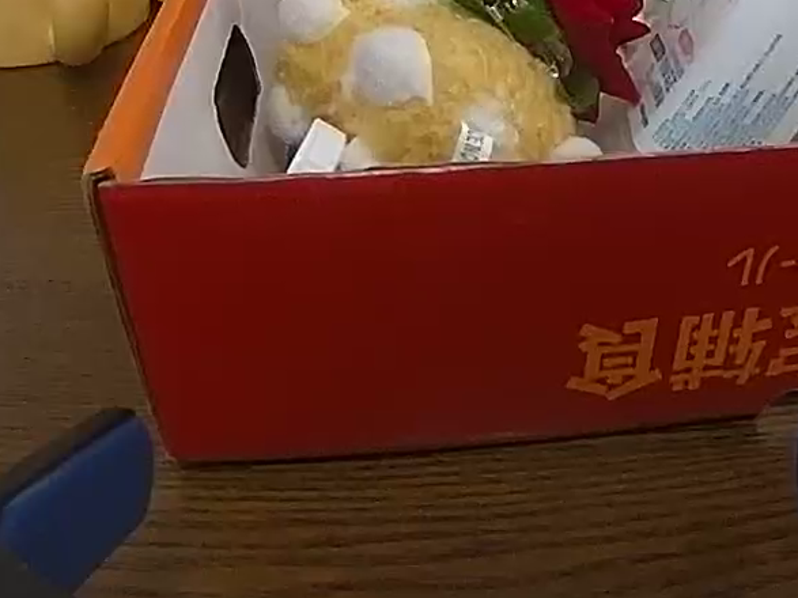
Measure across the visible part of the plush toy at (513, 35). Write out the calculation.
Physical size ≈ 9.7 cm
Opposite edges: (280, 46), (641, 30)
Apparent size = √((641 − 280)² + (46 − 30)²) = 361 px
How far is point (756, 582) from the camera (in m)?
0.178
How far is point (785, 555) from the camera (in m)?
0.183
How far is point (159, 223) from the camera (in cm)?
17.3
